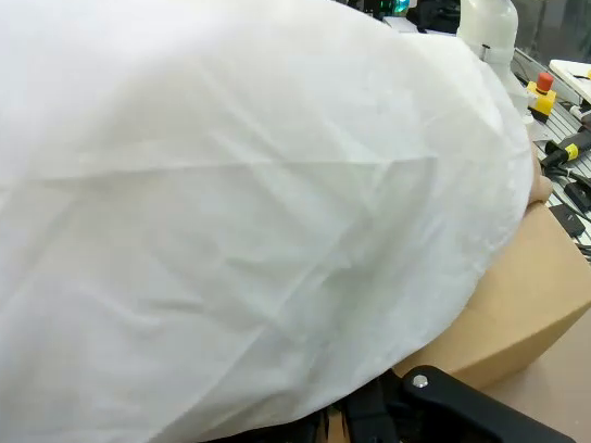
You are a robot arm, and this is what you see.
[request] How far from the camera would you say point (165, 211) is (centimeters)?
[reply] 6 centimeters
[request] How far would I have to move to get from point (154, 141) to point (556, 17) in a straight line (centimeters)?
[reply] 383 centimeters
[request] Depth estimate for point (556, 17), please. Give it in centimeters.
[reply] 257 centimeters
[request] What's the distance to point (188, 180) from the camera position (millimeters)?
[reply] 63 millimeters
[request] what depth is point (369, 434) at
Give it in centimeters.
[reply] 8 centimeters
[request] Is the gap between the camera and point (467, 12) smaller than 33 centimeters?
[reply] no
